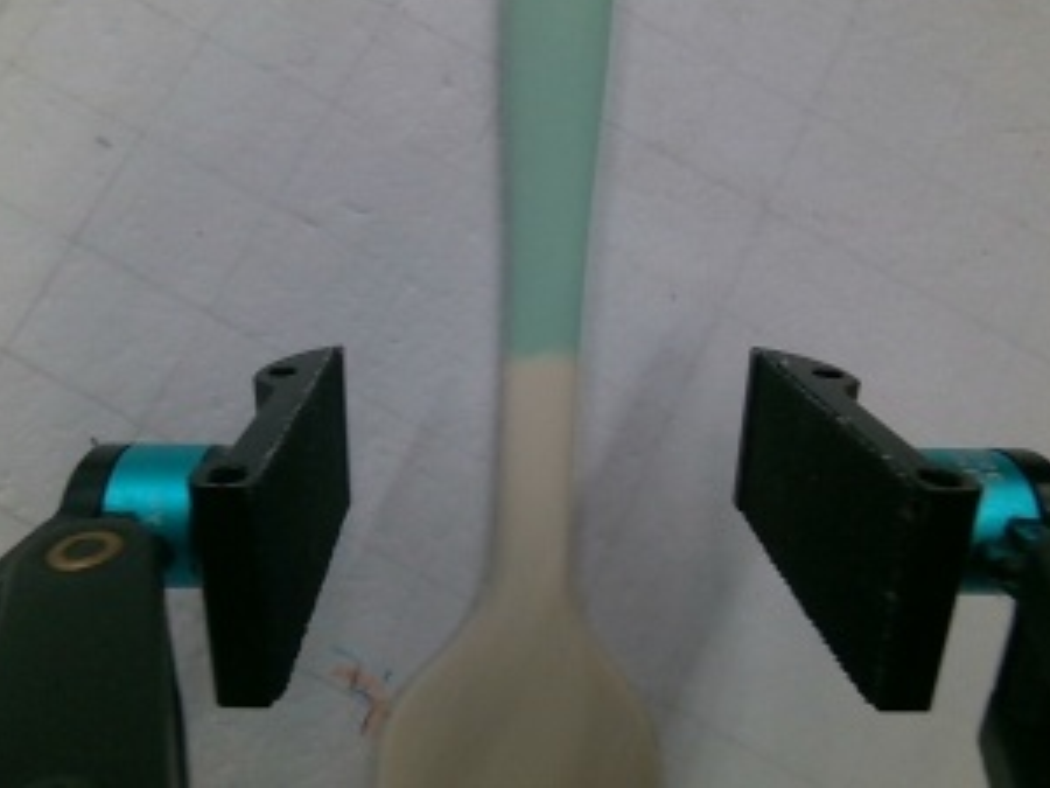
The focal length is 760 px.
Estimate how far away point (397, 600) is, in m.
0.112
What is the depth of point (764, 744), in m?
0.113
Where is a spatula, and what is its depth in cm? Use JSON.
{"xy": [519, 716], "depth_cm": 11.0}
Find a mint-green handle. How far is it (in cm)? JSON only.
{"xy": [540, 201], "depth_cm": 12.3}
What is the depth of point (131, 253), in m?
0.116
